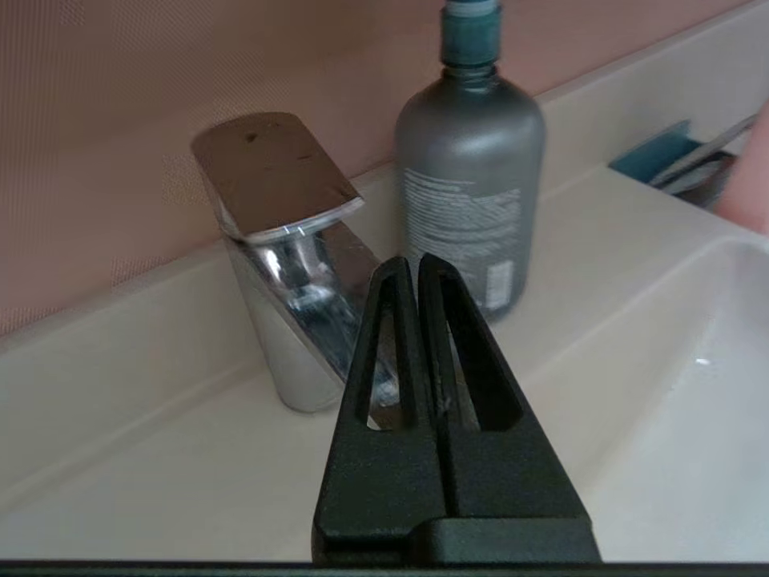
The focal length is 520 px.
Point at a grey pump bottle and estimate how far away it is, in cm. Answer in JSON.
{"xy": [469, 184], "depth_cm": 25.0}
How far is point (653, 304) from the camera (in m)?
0.334
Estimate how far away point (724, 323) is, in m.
0.361
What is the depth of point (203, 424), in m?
0.313
